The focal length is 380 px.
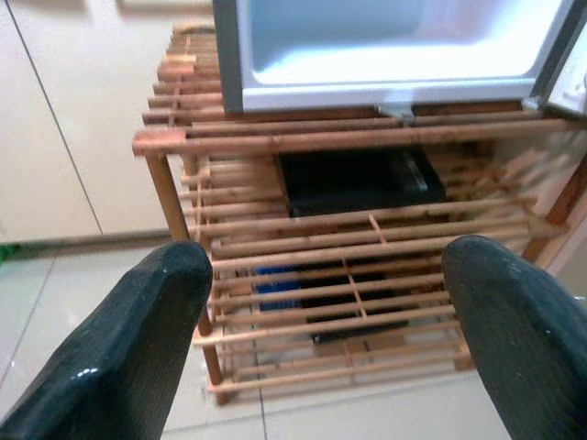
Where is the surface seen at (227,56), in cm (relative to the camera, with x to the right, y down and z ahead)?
(-7.1, -17.2, 38.3)

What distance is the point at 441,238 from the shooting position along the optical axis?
54.6 cm

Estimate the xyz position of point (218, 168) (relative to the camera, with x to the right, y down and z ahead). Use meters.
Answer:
(-0.141, -0.098, 0.676)

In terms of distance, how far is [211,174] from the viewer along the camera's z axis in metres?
0.664

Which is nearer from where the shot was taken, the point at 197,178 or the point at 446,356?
the point at 197,178

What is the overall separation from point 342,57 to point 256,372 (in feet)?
2.102

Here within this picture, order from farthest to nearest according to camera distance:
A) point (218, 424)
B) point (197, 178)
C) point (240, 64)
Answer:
1. point (218, 424)
2. point (197, 178)
3. point (240, 64)

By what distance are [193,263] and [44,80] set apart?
0.881 metres

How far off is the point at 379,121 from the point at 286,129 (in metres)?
0.105

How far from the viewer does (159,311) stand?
0.230ft

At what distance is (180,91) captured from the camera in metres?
0.487

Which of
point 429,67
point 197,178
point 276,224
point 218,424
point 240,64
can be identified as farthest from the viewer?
point 218,424

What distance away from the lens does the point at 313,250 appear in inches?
21.22

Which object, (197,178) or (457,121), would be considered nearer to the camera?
(457,121)

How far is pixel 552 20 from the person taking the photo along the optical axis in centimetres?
42.4

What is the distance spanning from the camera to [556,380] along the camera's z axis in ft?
0.199

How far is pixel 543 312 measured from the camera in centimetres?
6.5

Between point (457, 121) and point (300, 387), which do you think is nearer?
point (457, 121)

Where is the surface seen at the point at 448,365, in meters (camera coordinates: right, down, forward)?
(0.352, 0.332, 0.862)

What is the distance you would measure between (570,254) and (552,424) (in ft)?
2.081

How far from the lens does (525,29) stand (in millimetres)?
458

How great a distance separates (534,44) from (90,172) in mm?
908

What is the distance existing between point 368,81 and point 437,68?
0.326ft
